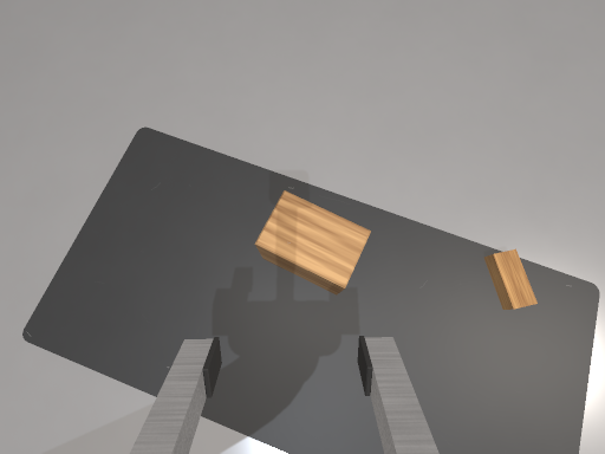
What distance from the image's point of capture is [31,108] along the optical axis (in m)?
0.383

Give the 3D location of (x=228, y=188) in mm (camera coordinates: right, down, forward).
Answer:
(-78, -41, 357)

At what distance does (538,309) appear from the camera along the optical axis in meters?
0.326

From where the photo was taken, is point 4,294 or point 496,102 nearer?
point 4,294

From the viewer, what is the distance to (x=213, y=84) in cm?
39.3

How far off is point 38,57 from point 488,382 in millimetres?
599

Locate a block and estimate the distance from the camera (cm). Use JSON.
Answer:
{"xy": [312, 242], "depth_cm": 27.2}

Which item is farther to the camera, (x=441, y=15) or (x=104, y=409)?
(x=441, y=15)

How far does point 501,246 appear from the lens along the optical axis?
1.127ft

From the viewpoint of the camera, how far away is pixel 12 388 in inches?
12.01

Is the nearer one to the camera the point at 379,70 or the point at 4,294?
the point at 4,294

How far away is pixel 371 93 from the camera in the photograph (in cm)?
39.1

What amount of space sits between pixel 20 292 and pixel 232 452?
0.826 ft

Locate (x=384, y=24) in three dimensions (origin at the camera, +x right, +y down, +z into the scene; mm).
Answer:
(102, -251, 419)

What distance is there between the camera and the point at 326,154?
370mm

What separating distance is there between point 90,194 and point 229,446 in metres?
0.282

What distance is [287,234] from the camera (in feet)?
0.900

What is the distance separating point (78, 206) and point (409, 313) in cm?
35.2
